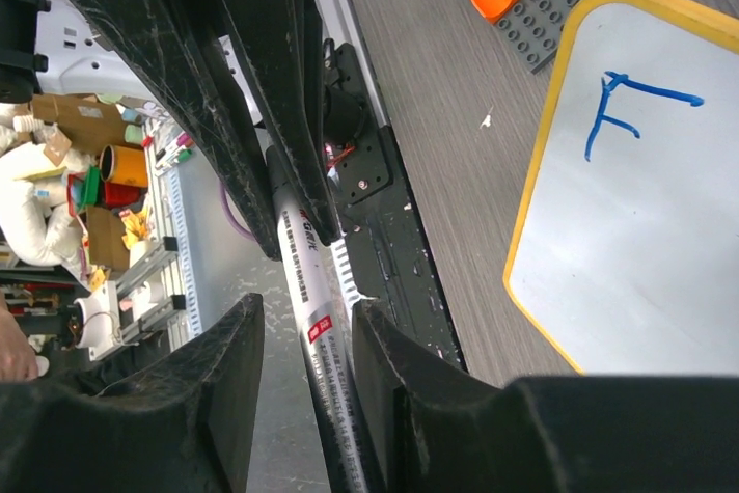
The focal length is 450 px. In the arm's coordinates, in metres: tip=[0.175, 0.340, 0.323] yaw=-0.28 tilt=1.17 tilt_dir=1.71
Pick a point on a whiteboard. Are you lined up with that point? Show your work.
Whiteboard: pixel (634, 267)
Going straight down, the gripper lands at: (549, 303)
Error right in the picture ~ 0.067 m
Error up in the picture ~ 0.018 m
Picture right, in the arm's axes = (cos(yaw), sin(yaw)) = (cos(-0.28), sin(-0.28)) = (0.961, -0.276)
Picture up, in the arm's axes = (-sin(yaw), cos(yaw)) = (0.276, 0.961)
Move = error right * picture right + error up * picture up = 0.067 * (0.961, -0.276) + 0.018 * (0.276, 0.961) = (0.069, -0.001) m
Target = tip + move = (0.175, 0.340) + (0.069, -0.001) = (0.244, 0.339) m
Distance to move = sqrt(0.069**2 + (-0.001)**2) = 0.069 m
Lined up (within 0.02 m)? 0.069 >= 0.02, so no
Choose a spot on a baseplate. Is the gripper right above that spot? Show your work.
Baseplate: pixel (530, 25)
Going straight down, the gripper lands at: (549, 303)
Error right in the picture ~ -0.013 m
Error up in the picture ~ 0.248 m
Picture right, in the arm's axes = (cos(yaw), sin(yaw)) = (cos(-0.28), sin(-0.28)) = (0.961, -0.276)
Picture up, in the arm's axes = (-sin(yaw), cos(yaw)) = (0.276, 0.961)
Move = error right * picture right + error up * picture up = -0.013 * (0.961, -0.276) + 0.248 * (0.276, 0.961) = (0.056, 0.242) m
Target = tip + move = (0.175, 0.340) + (0.056, 0.242) = (0.231, 0.582) m
Distance to move = sqrt(0.056**2 + 0.242**2) = 0.248 m
Lined up (within 0.02 m)? 0.248 >= 0.02, so no
